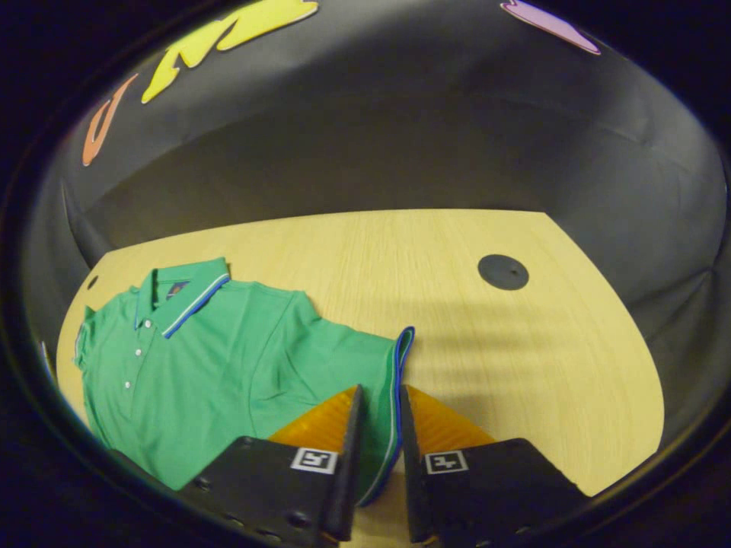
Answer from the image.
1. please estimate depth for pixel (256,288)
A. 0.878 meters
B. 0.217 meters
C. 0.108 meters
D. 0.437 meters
B.
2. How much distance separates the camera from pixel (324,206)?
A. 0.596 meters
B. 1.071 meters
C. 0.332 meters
C.
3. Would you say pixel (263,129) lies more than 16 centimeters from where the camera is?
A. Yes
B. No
A.
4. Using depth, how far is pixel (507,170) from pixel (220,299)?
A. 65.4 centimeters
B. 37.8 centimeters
B.
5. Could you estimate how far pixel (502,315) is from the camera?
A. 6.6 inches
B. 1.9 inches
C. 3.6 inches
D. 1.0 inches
A.
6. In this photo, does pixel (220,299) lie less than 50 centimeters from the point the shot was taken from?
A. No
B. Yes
B.
